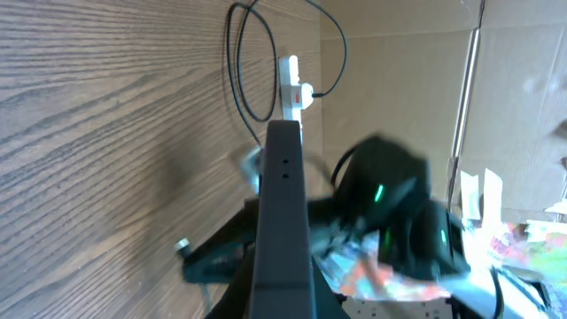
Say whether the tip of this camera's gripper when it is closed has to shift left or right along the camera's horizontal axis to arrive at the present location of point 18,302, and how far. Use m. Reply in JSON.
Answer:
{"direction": "left", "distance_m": 0.168}

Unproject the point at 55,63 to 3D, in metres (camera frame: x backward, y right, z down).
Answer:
(-0.193, -0.155, -0.066)

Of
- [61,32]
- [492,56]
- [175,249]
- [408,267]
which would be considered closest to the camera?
[61,32]

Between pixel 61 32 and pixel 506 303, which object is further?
pixel 506 303

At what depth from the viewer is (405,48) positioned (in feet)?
2.801

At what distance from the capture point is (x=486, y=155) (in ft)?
2.902

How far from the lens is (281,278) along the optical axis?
0.071m

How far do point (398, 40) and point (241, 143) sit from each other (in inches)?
25.92

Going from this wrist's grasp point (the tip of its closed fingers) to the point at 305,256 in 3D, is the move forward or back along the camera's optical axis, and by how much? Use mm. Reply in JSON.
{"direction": "back", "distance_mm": 19}

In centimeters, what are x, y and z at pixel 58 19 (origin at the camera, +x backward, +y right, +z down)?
(-19.3, -15.3, -9.5)

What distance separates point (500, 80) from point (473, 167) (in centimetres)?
27.1

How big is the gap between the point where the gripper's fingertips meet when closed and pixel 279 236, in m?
0.020

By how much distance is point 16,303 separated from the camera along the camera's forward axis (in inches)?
7.11

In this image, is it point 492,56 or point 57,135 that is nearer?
point 57,135

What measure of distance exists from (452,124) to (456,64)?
0.586ft

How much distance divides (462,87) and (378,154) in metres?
0.765

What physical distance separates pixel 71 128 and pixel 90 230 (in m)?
0.081

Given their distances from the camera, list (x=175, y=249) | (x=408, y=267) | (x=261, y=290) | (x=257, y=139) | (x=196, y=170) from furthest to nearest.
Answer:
1. (x=257, y=139)
2. (x=196, y=170)
3. (x=175, y=249)
4. (x=408, y=267)
5. (x=261, y=290)

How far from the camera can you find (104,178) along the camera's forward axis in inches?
9.19

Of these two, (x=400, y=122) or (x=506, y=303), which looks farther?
(x=400, y=122)

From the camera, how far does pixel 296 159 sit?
0.102m

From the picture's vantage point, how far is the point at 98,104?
0.734 feet

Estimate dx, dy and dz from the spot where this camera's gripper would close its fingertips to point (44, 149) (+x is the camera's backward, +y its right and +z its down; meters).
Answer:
(-0.095, -0.159, -0.041)

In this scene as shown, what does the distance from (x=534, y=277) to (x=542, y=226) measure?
203mm

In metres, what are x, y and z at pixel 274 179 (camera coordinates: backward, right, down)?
(-0.095, -0.003, 0.006)

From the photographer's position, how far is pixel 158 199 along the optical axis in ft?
0.954

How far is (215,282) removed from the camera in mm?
264
